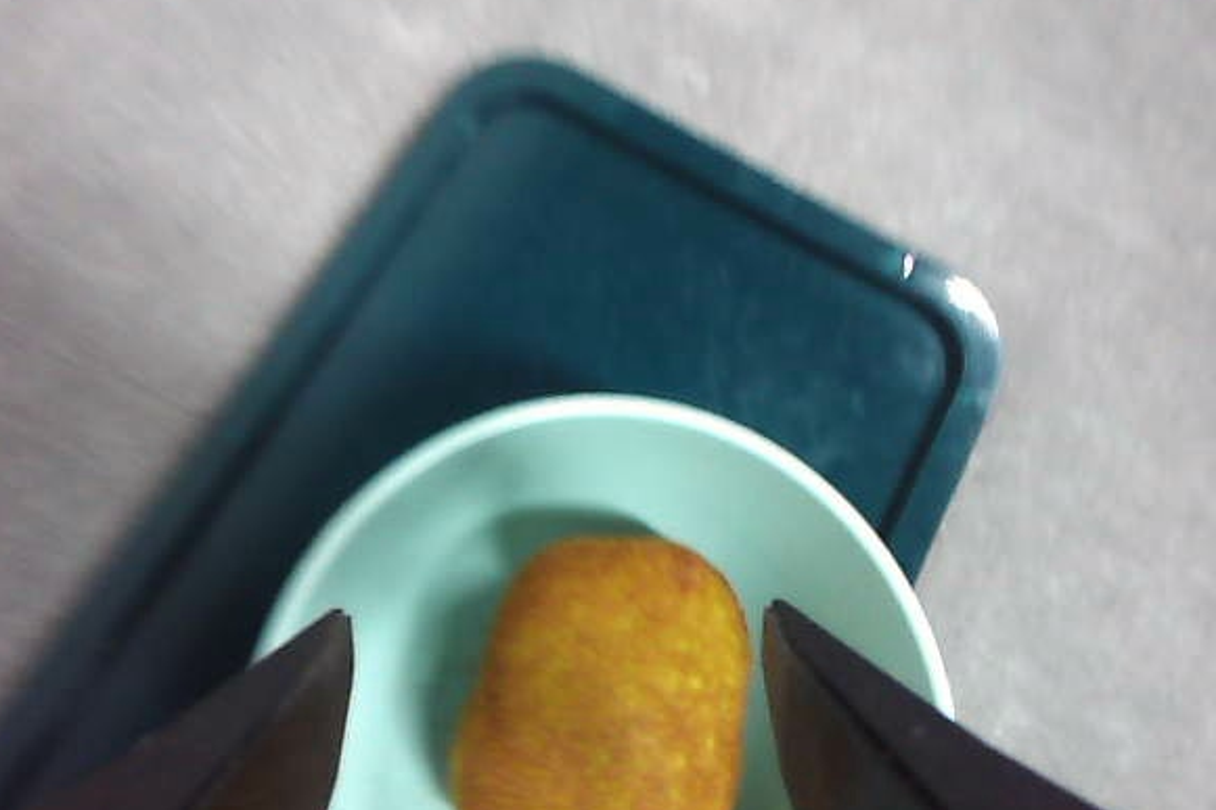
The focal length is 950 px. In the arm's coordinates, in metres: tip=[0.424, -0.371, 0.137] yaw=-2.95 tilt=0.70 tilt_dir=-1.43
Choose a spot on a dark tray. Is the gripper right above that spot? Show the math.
Dark tray: pixel (557, 241)
Going straight down, the gripper lands at: (555, 666)
Gap right in the image ≈ 0.002 m
Gap up in the image ≈ 0.112 m
Image right, in the arm's axes = (cos(yaw), sin(yaw)) = (cos(-2.95), sin(-2.95)) = (-0.982, -0.190)
Image up, in the arm's axes = (-sin(yaw), cos(yaw)) = (0.190, -0.982)
Move = gap right × image right + gap up × image up = 0.002 × (-0.982, -0.190) + 0.112 × (0.190, -0.982) = (0.019, -0.110) m
Target = tip + move = (0.424, -0.371) + (0.019, -0.110) = (0.443, -0.481) m
Distance to move = √(0.019² + (-0.110)²) = 0.112 m
Lined up (within 0.02 m)? 0.112 ≥ 0.02, so no
